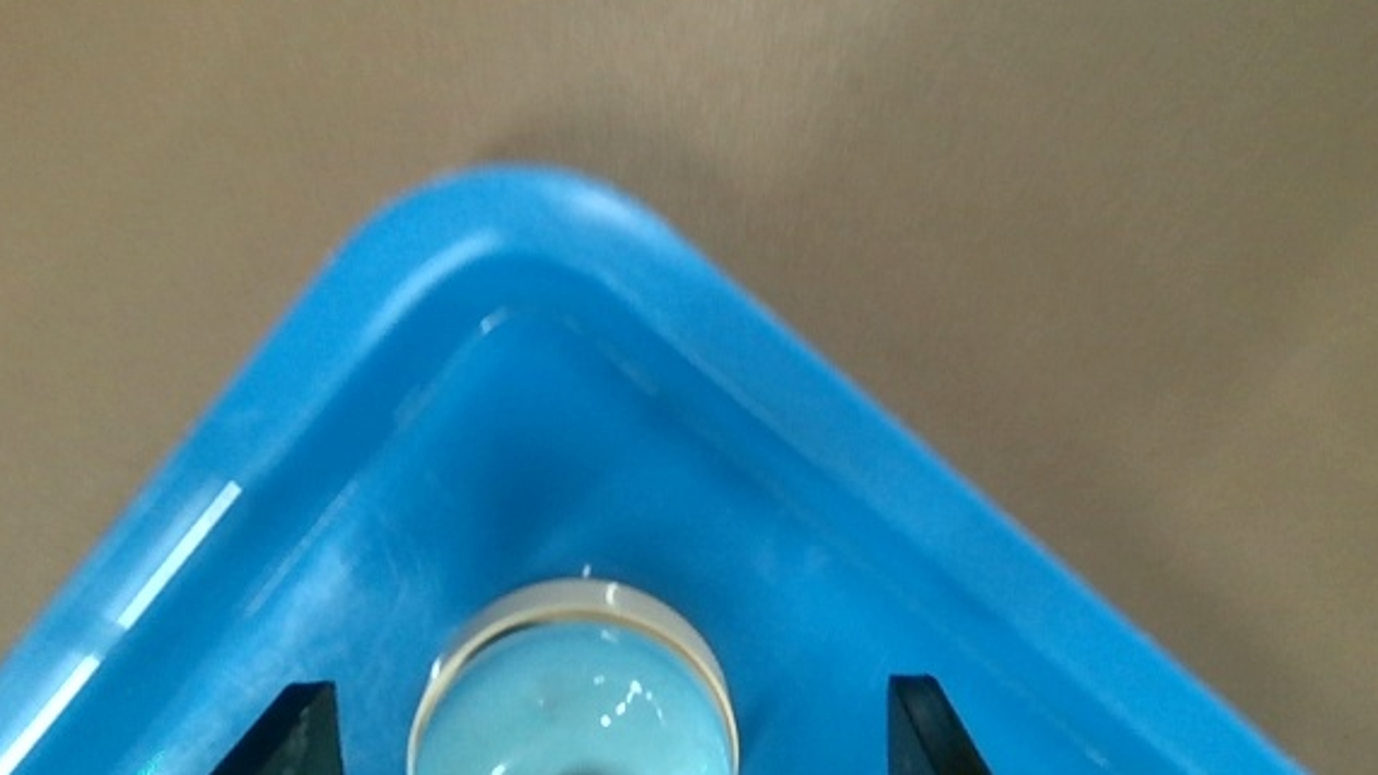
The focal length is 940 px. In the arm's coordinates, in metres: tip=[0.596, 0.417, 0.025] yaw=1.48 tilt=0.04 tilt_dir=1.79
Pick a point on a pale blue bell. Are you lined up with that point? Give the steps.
Pale blue bell: pixel (577, 754)
Where the gripper would land: (611, 696)
Offset right in the image ≈ -0.005 m
Offset up in the image ≈ -0.007 m
Image right, in the arm's axes = (cos(yaw), sin(yaw)) = (cos(1.48), sin(1.48)) = (0.091, 0.996)
Image up, in the arm's axes = (-sin(yaw), cos(yaw)) = (-0.996, 0.091)
Move = offset right × image right + offset up × image up = -0.005 × (0.091, 0.996) + (-0.007) × (-0.996, 0.091) = (0.007, -0.006) m
Target = tip + move = (0.596, 0.417) + (0.007, -0.006) = (0.603, 0.411) m
Distance to move = √(0.007² + (-0.006)²) = 0.009 m
Lined up (within 0.02 m)? 0.009 < 0.02, so yes
